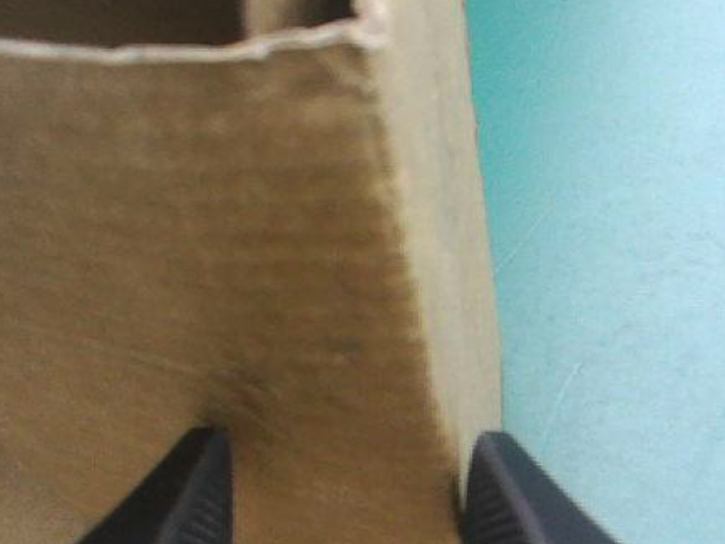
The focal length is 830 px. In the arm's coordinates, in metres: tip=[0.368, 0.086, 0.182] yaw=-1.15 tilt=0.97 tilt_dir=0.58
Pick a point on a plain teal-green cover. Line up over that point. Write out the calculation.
Plain teal-green cover: pixel (673, 59)
Where the gripper would land: (349, 488)
Error right in the picture ≈ 0.098 m
Error up in the picture ≈ 0.202 m
Picture right, in the arm's axes = (cos(yaw), sin(yaw)) = (cos(-1.15), sin(-1.15)) = (0.408, -0.913)
Picture up, in the arm's axes = (-sin(yaw), cos(yaw)) = (0.913, 0.408)
Move = error right × picture right + error up × picture up = 0.098 × (0.408, -0.913) + 0.202 × (0.913, 0.408) = (0.224, -0.007) m
New position = tip + move = (0.368, 0.086) + (0.224, -0.007) = (0.592, 0.079) m
Distance to move = √(0.224² + (-0.007)²) = 0.224 m
Lined up to begin with (within 0.02 m)? 0.224 ≥ 0.02, so no
